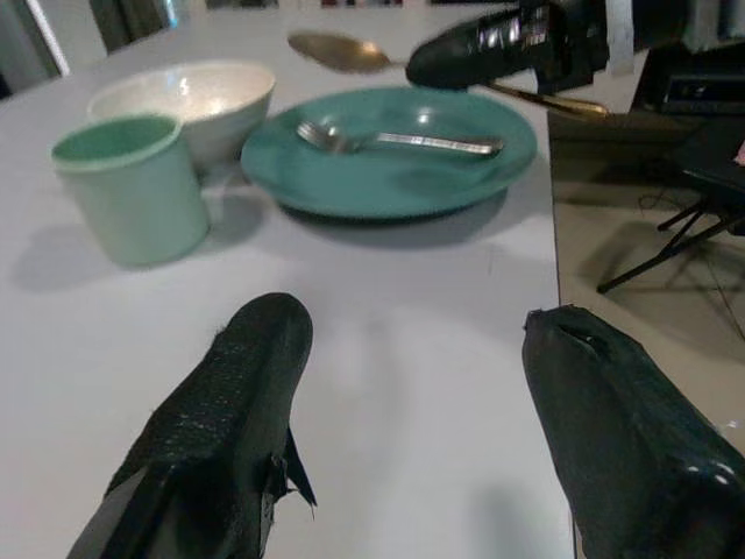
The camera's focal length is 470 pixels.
the green cup located at (x=125, y=169) length estimate - 10.5cm
the green cup located at (x=125, y=169) to the spoon handle located at (x=547, y=101) straight line - 24.7cm
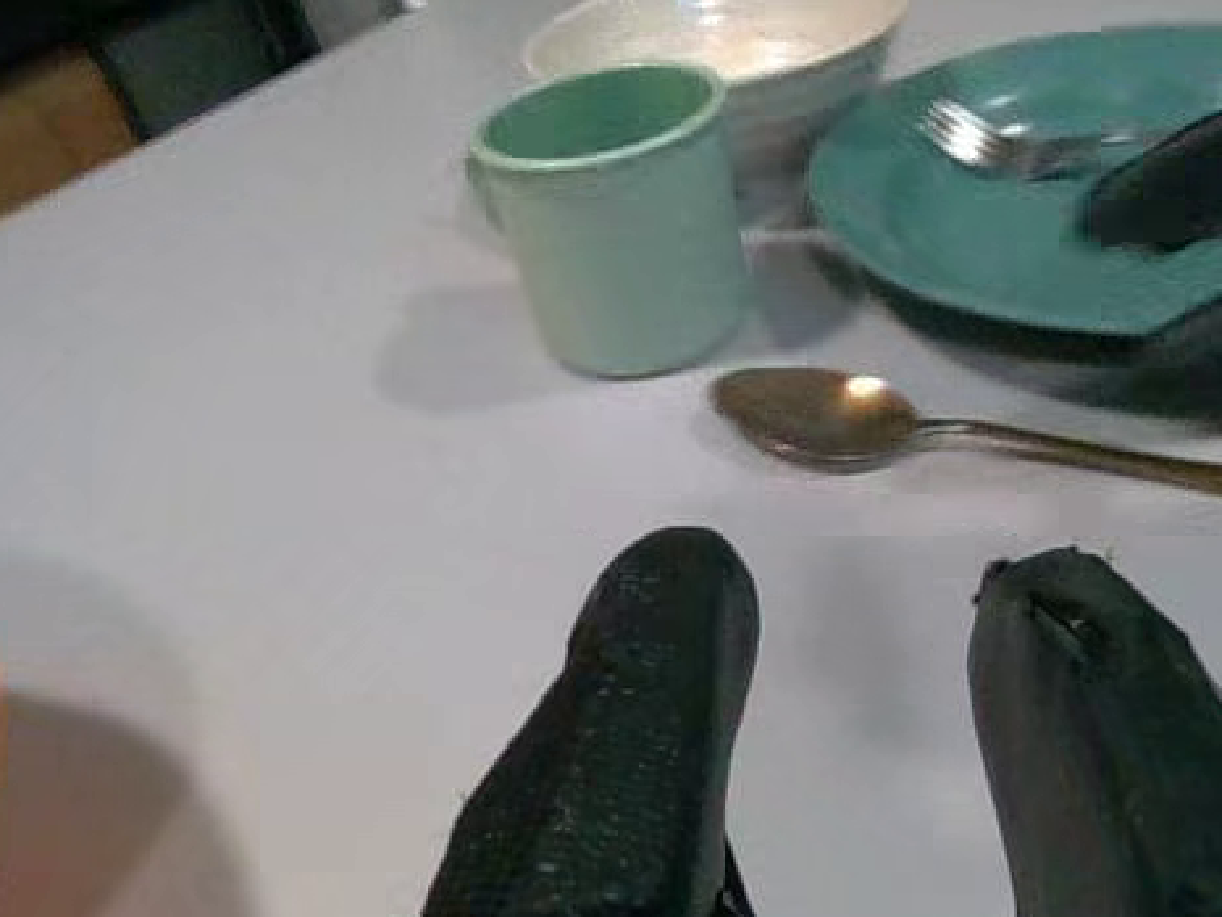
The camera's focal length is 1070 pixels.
the white bowl located at (x=797, y=27) to the plate located at (x=984, y=245) straight line - 17.5cm
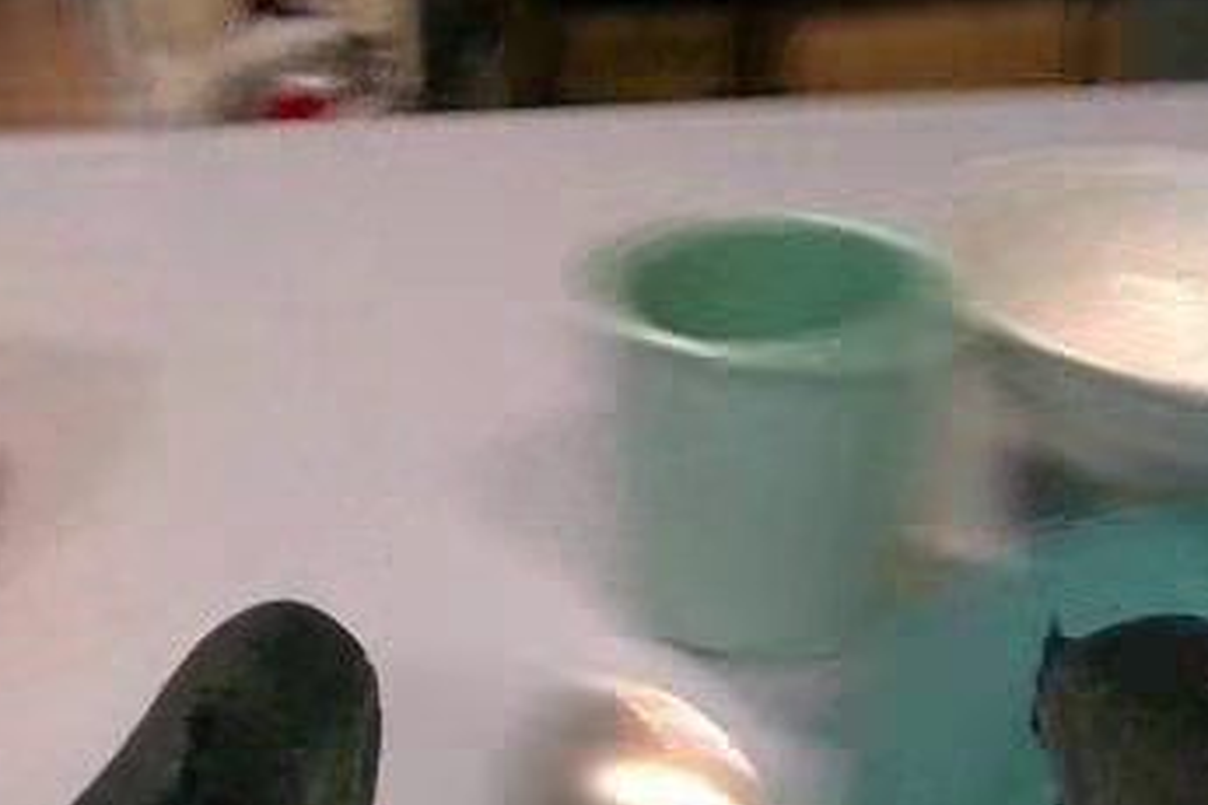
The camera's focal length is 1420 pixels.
the green cup located at (x=782, y=491) to the white bowl located at (x=1188, y=316) straight line - 17.5cm
